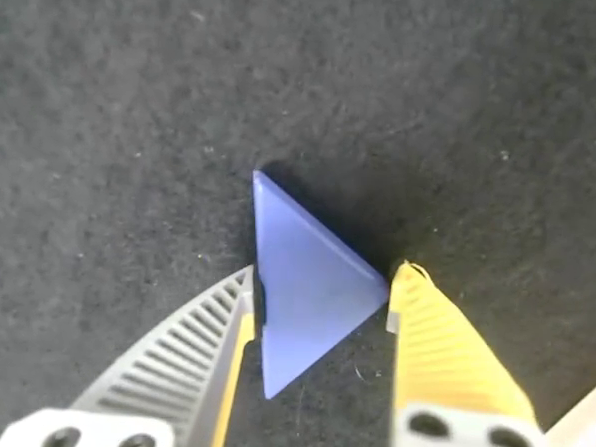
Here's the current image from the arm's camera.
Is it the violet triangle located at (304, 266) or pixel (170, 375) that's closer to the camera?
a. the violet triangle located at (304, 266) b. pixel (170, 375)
b.
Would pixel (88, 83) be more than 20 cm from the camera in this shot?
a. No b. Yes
a.
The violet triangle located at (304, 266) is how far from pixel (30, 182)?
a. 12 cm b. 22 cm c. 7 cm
c.
